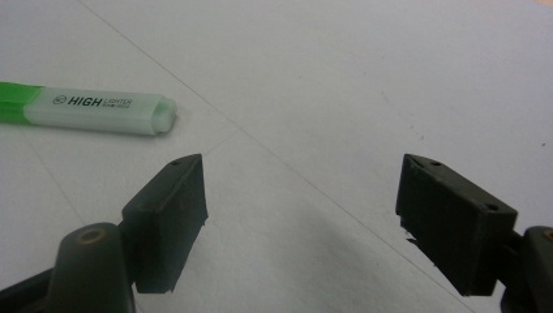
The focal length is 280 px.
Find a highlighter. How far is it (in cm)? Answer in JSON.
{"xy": [123, 112], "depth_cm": 15.5}
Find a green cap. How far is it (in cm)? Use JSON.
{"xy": [17, 94], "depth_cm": 16.1}
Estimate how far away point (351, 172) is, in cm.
15.3
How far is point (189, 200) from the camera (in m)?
0.08
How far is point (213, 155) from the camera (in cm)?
15.7
